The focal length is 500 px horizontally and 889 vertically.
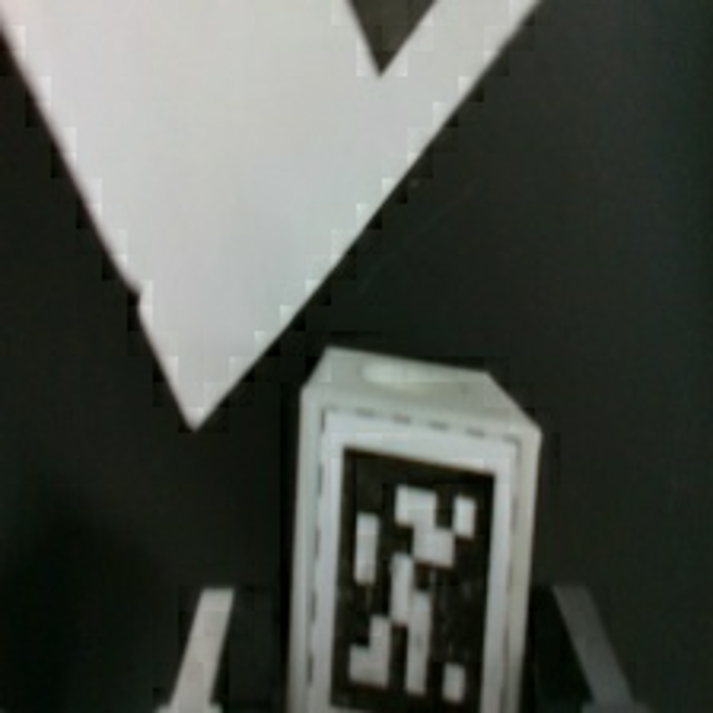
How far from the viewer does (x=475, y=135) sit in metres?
0.097

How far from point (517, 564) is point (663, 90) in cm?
6.6

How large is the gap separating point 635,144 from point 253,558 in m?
0.088

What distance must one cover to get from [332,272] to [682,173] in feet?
0.227

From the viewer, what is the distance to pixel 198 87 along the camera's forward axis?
94 millimetres

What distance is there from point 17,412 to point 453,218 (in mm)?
87

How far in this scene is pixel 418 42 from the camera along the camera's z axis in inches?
3.74

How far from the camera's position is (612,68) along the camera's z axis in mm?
97

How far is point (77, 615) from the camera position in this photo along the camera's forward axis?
100 millimetres

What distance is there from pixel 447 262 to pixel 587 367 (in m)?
0.031

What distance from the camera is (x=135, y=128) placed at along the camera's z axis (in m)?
0.094

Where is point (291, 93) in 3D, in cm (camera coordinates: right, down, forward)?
(-1.3, -2.7, 9.5)

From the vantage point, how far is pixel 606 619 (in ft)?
0.341

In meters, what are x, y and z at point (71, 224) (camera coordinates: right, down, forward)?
(-0.055, -0.013, 0.095)

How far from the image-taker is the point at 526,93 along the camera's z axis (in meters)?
0.096

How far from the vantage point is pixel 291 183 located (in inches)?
3.77

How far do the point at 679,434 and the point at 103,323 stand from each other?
0.114 meters

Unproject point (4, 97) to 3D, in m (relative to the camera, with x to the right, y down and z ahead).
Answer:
(-0.066, -0.027, 0.093)
